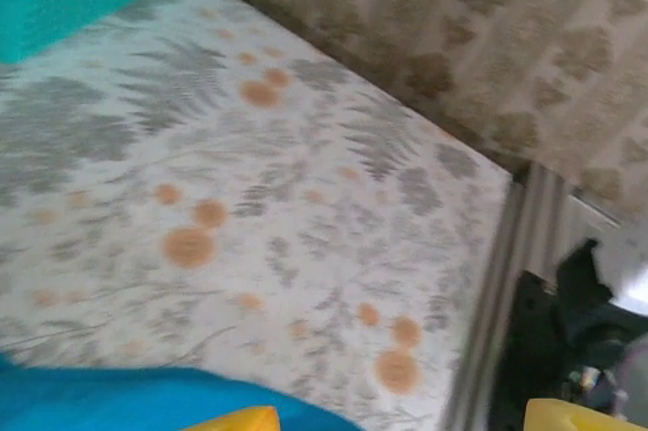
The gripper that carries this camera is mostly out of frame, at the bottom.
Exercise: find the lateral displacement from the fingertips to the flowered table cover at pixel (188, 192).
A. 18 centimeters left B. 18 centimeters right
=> A
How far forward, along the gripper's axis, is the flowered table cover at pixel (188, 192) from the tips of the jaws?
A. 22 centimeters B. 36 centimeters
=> B
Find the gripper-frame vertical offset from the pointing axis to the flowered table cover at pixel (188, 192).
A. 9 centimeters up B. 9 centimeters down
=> B
